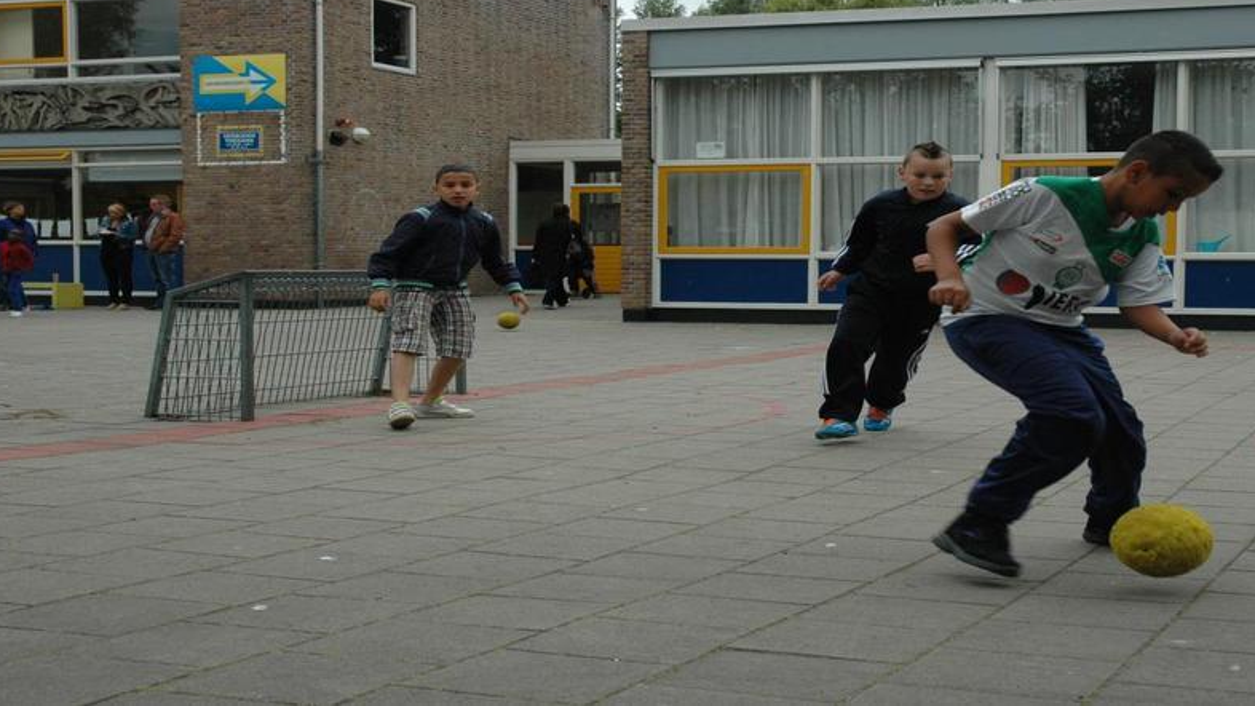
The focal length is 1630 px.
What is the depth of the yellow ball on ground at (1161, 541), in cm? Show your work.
Opposite edges: (1109, 540), (1215, 540)
Real size: about 31.9 cm
Size in pixels = 1215 - 1109 = 106 px
Distance from the camera = focal length * real size / size in pixels = 1630 * 31.9 / 106 = 490.5 cm
